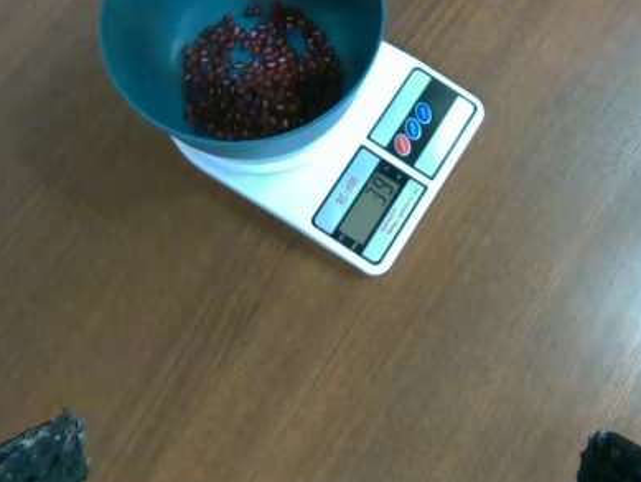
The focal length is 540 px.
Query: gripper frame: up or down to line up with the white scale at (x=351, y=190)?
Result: The gripper should go down.
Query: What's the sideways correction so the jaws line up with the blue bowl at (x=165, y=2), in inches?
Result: My estimate is 4.6 in left.
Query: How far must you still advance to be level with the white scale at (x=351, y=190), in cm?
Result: Close to 28.9 cm.
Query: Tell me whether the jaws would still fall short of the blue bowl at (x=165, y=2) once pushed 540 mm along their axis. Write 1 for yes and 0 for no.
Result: 0
